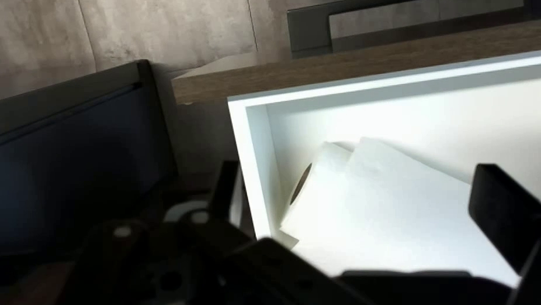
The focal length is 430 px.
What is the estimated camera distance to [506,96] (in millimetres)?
372

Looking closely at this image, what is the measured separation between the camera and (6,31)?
46.67 inches

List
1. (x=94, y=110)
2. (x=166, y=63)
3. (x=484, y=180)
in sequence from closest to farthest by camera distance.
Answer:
(x=484, y=180), (x=94, y=110), (x=166, y=63)

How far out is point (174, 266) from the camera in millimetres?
115

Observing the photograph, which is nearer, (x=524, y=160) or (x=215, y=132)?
(x=524, y=160)

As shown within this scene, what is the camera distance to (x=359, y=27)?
1.048m

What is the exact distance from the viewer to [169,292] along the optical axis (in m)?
0.117

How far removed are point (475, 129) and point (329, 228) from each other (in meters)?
0.160

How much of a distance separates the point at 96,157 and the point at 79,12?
1.587 feet

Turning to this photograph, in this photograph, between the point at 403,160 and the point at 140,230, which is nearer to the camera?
the point at 140,230

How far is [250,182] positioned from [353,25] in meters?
0.812

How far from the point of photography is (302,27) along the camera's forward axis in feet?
1.147

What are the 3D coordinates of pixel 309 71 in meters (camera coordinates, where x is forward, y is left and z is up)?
(0.290, -0.027, 0.055)

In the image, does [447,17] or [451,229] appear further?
[447,17]

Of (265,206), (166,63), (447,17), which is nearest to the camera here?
(265,206)

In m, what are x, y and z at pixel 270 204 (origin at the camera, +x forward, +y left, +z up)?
(0.376, 0.000, -0.045)

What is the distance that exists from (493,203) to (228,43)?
1021 mm

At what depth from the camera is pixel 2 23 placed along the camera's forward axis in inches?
46.39

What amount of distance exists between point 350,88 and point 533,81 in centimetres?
18.1

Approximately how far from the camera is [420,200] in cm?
37.4

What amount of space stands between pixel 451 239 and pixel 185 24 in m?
0.918

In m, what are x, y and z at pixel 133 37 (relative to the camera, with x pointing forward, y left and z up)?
(1.134, 0.366, 0.306)

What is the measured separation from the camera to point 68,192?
2.604 feet
